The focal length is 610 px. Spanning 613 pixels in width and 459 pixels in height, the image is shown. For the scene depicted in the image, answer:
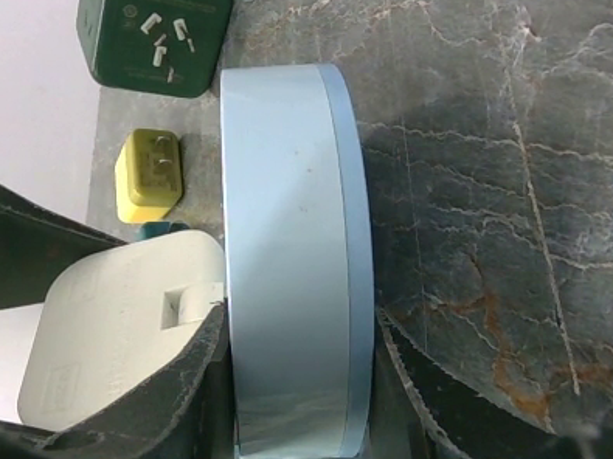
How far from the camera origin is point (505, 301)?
0.14 meters

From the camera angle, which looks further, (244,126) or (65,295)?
(65,295)

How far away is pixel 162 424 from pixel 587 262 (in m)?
0.09

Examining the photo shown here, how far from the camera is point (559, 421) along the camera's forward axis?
126 mm

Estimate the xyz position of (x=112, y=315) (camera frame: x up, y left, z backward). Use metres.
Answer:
(-0.024, 0.055, -0.171)

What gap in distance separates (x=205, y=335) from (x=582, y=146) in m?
0.09

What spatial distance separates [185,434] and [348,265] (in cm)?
4.6

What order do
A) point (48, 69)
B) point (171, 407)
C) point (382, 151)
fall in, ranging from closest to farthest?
point (171, 407) < point (382, 151) < point (48, 69)

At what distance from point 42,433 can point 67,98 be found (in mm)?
493

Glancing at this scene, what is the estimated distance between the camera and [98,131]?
20.66 inches

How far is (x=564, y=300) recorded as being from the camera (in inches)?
4.95

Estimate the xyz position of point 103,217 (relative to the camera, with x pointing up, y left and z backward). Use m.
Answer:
(0.009, 0.166, -0.499)

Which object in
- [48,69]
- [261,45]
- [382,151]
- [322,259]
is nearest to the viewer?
[322,259]

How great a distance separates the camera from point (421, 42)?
167 mm

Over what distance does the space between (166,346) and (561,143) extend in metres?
0.11

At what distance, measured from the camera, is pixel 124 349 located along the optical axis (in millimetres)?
161

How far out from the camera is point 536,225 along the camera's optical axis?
0.13 m

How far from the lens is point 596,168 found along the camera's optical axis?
12.0cm

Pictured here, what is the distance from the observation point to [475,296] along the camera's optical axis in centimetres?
14.7

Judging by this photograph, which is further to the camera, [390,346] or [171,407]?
[390,346]

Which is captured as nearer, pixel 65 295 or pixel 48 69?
pixel 65 295

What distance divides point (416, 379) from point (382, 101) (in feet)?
0.34

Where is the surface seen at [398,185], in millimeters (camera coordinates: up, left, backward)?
(13, -26, -174)
